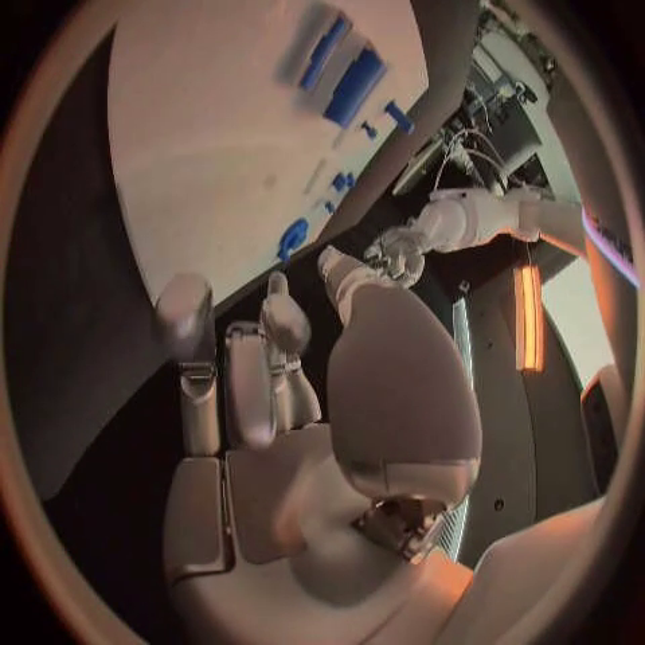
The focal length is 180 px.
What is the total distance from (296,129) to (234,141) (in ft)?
0.20

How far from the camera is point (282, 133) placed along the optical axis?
0.12m

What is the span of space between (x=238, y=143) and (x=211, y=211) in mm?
55

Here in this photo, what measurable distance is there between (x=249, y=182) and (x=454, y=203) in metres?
0.37

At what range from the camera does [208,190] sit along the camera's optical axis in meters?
0.11

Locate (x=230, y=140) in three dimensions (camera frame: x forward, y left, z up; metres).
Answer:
(0.095, 0.061, 0.103)

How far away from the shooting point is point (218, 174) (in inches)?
4.33

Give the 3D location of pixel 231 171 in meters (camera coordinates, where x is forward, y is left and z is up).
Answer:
(0.118, 0.069, 0.098)

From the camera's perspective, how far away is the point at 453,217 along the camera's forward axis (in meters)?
0.27

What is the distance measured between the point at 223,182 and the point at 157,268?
0.08 metres

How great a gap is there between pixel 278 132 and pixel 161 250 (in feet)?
0.41

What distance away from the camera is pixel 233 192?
13.8cm

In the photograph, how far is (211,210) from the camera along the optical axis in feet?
0.43

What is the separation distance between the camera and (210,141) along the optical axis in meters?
0.08

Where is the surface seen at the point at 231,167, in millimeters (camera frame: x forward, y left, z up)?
(115, 68, 98)

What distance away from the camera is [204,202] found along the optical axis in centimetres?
11.9

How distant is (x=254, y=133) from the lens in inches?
4.14
